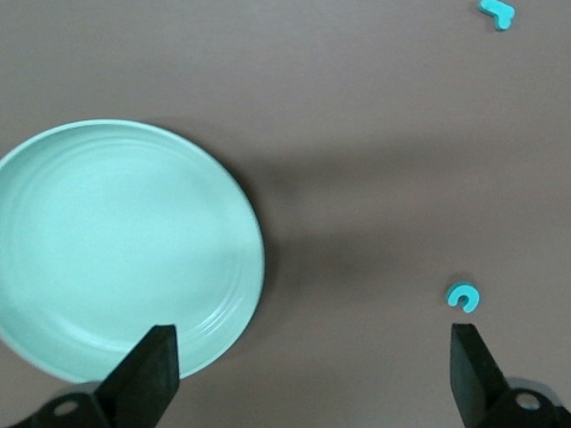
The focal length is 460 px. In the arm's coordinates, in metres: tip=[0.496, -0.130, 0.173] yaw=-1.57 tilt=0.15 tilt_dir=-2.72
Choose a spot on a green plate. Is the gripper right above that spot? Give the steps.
Green plate: at (109, 230)
Going straight down, the gripper lands at: (315, 188)
Gap right in the image ≈ -0.150 m
Gap up in the image ≈ -0.024 m
Image right, in the arm's axes = (cos(yaw), sin(yaw)) = (cos(-1.57), sin(-1.57)) = (0.001, -1.000)
Image up, in the arm's axes = (-sin(yaw), cos(yaw)) = (1.000, 0.001)
Move = gap right * image right + gap up * image up = -0.150 * (0.001, -1.000) + (-0.024) * (1.000, 0.001) = (-0.024, 0.150) m
Target = tip + move = (0.496, -0.130) + (-0.024, 0.150) = (0.472, 0.020) m
Length of the move = sqrt((-0.024)^2 + 0.150^2) = 0.152 m
Lined up (within 0.02 m)? 0.152 >= 0.02, so no
